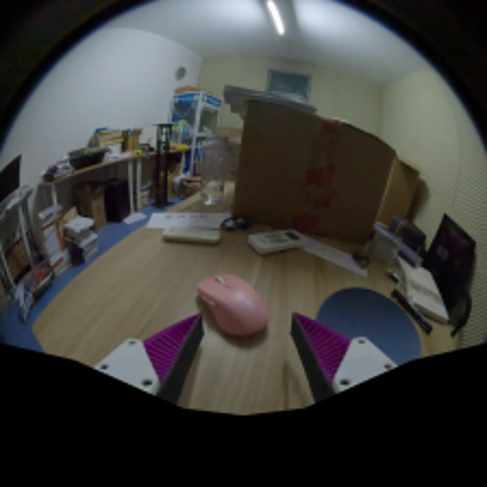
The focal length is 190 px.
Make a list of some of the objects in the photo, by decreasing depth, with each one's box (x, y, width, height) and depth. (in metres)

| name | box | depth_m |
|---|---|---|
| large cardboard box | [215, 126, 29, 13] | 2.886 |
| metal storage rack | [170, 91, 52, 85] | 2.658 |
| white paper sheet | [124, 213, 24, 11] | 1.963 |
| black computer tower | [104, 178, 26, 44] | 1.667 |
| large cardboard box | [72, 180, 35, 50] | 1.409 |
| clear plastic bottle | [200, 137, 28, 67] | 0.495 |
| white paper sheet | [146, 213, 84, 15] | 0.439 |
| white paper sheet | [302, 237, 65, 39] | 0.434 |
| large cardboard box | [233, 100, 163, 146] | 0.415 |
| white calculator | [248, 230, 56, 24] | 0.399 |
| white calculator | [163, 228, 57, 16] | 0.377 |
| blue round mouse pad | [317, 287, 105, 78] | 0.253 |
| pink computer mouse | [198, 274, 72, 61] | 0.210 |

